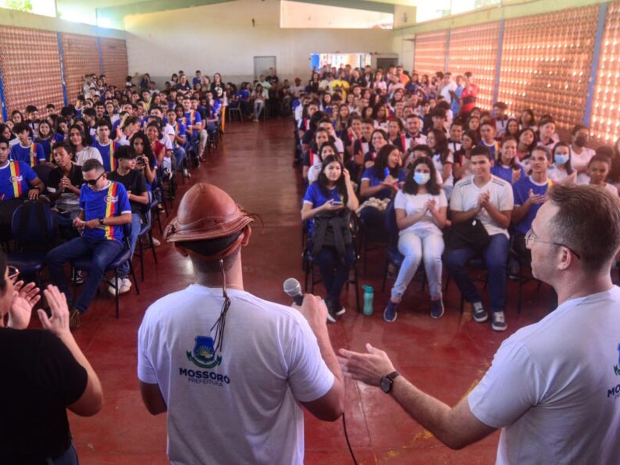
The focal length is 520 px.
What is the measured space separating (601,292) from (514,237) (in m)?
3.61

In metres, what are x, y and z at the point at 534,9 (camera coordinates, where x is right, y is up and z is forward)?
(4.13, 4.12, 9.90)

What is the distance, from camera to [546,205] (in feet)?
5.17

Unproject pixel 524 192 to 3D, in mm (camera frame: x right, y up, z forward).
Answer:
(2035, 381, 5085)

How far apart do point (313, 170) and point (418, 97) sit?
20.8 feet

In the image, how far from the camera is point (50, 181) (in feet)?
19.6

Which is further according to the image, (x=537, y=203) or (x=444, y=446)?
(x=537, y=203)

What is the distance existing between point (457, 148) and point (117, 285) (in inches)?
181

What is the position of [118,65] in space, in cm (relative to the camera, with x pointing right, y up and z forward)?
(-752, 656, 2013)

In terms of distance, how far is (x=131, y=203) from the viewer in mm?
5470

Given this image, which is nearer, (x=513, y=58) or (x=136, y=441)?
(x=136, y=441)

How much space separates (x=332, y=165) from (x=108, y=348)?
2.48 m

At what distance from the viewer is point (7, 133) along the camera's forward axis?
23.8 ft

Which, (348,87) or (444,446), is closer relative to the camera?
(444,446)

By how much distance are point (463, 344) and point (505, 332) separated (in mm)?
472

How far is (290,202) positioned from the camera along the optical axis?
27.5 ft

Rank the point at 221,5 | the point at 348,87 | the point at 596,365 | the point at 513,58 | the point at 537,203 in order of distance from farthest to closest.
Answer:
the point at 221,5
the point at 348,87
the point at 513,58
the point at 537,203
the point at 596,365

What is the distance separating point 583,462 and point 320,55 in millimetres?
22779

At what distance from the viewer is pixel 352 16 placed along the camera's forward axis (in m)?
25.7

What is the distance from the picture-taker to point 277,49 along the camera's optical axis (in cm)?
2235

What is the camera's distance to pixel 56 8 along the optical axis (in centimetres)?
1519

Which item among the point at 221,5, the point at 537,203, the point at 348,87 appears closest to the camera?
the point at 537,203

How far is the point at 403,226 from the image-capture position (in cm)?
473
